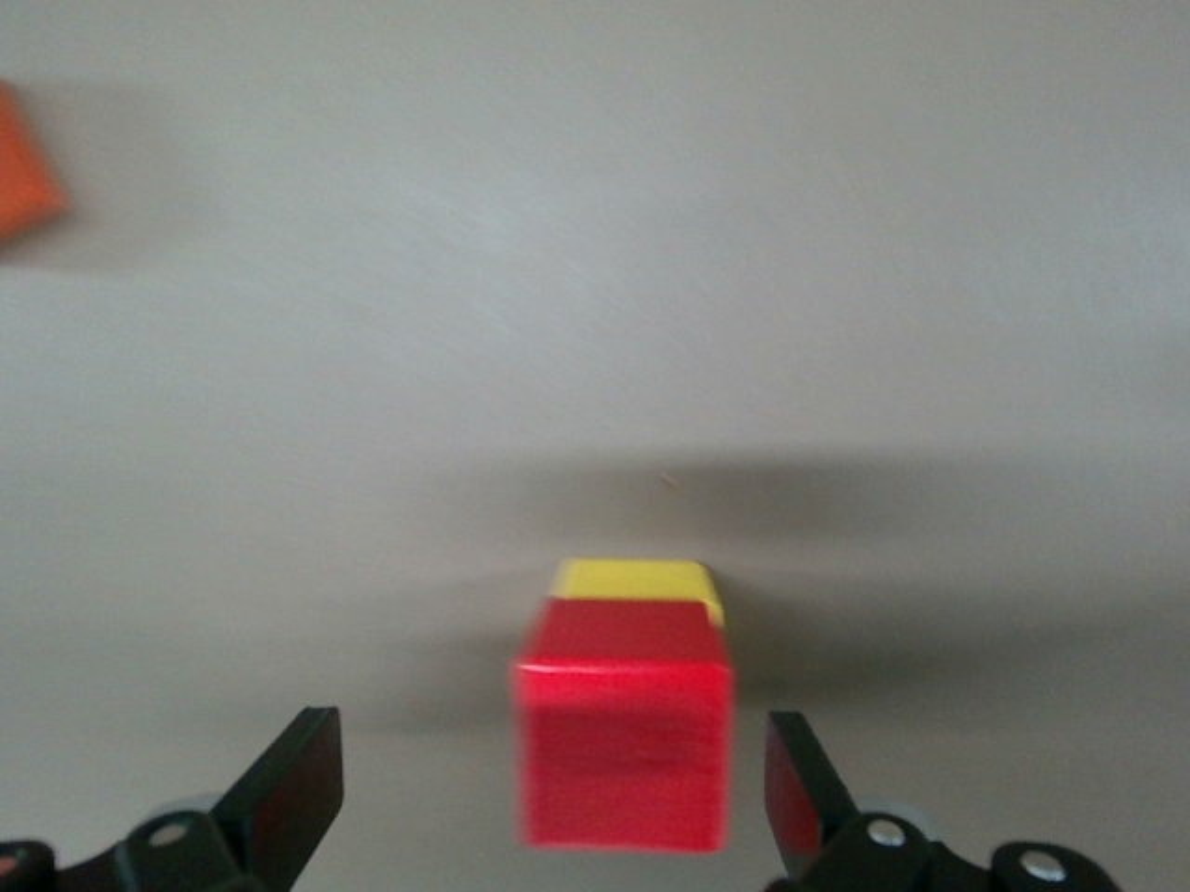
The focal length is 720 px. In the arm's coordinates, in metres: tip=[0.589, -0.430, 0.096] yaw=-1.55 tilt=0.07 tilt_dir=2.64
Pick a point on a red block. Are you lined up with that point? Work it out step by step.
Red block: at (625, 742)
Where the gripper would land: (560, 701)
Gap right in the image: about 0.016 m
Gap up in the image: about -0.011 m
Image right, in the arm's axes = (cos(yaw), sin(yaw)) = (cos(-1.55), sin(-1.55)) = (0.021, -1.000)
Image up, in the arm's axes = (-sin(yaw), cos(yaw)) = (1.000, 0.021)
Move = gap right * image right + gap up * image up = 0.016 * (0.021, -1.000) + (-0.011) * (1.000, 0.021) = (-0.011, -0.016) m
New position = tip + move = (0.589, -0.430) + (-0.011, -0.016) = (0.578, -0.446) m
Distance to move = sqrt((-0.011)^2 + (-0.016)^2) = 0.019 m
Lined up (within 0.02 m)? 0.019 < 0.02, so yes
